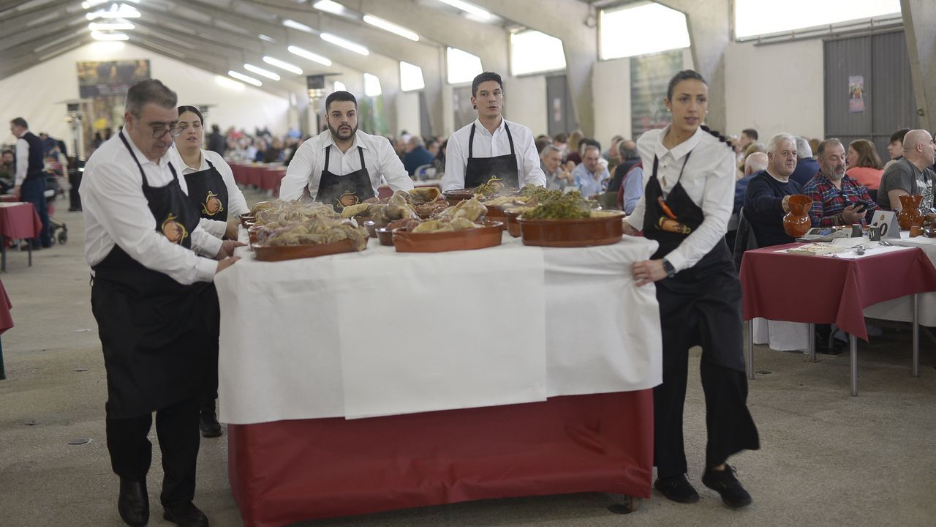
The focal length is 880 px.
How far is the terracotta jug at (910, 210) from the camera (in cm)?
484.0
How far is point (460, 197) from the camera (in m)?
4.000
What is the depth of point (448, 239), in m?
2.723
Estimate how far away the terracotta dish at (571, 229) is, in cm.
276.2
